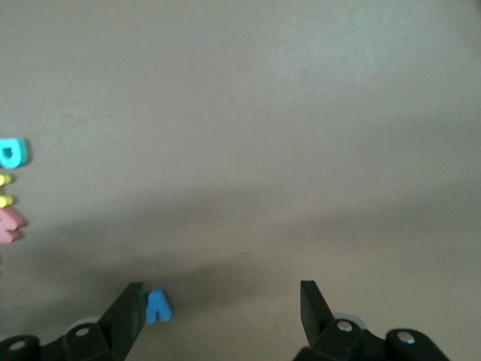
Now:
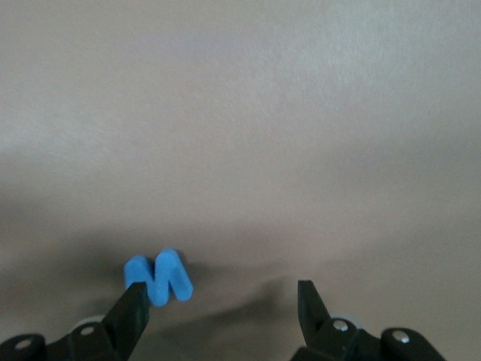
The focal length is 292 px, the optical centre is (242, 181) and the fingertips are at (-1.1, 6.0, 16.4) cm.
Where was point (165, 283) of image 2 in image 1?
[154, 310]
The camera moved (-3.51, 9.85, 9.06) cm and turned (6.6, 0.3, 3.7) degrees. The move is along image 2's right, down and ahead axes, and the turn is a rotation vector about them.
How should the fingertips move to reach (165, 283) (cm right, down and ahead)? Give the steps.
Same point in image 1: (154, 310)
Lens distortion: small
Without the rotation = (154, 310) rotated by (-6.6, -0.3, -3.7) degrees = (157, 359)
Disparity in y = 359 - 283 = 76 px
Pixels from centre = 359 - 181 = 178 px
Depth = (focal length × move down - pixels from centre × move ahead) / disparity = (292 × 9.85 - 178 × 9.06) / 76 = (2876.2 - 1612.68) / 76 = 1263.52 / 76 = 16.6 cm
Right of the camera = (x - centre x) × depth / focal length = (165 - 242) × 16.6 / 292 = -4.4 cm
Down from the camera = (y - centre y) × depth / focal length = (283 - 181) × 16.6 / 292 = 5.8 cm
Offset = (right, down, depth) - fingertips = (-4.4, 5.8, 16.6) - (-1.1, 6.0, 16.4) = (-3.3, -0.2, 0.2) cm
Between the fingers? maybe
